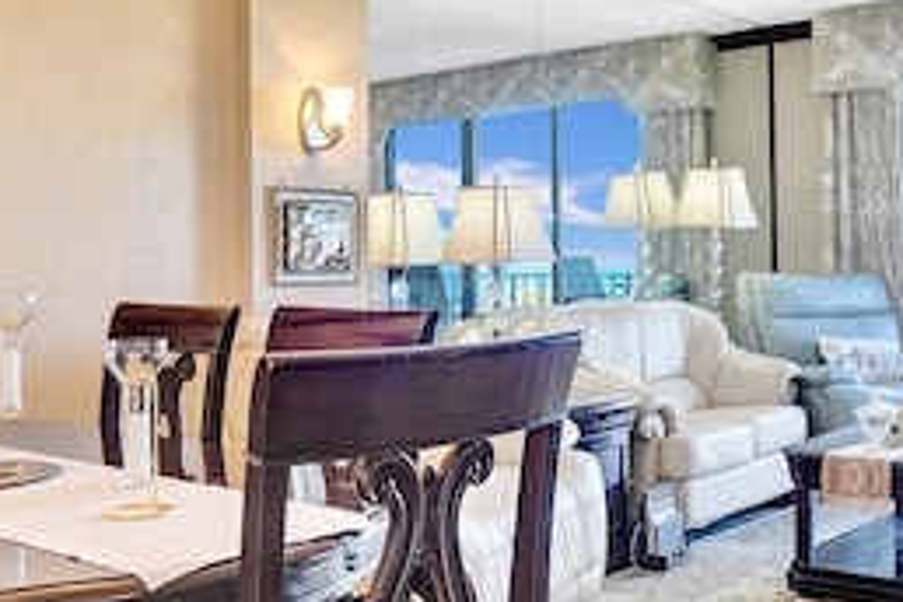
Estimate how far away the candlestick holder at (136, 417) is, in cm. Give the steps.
Edge pixels: (139, 335), (139, 520)
True size ≈ 29.5 cm
Size in pixels = 520 - 335 = 185 px
Focal length ≈ 1160 px
Distance from the camera = focal length × true size / size in pixels = 1160 × 29.5 / 185 = 185.0 cm
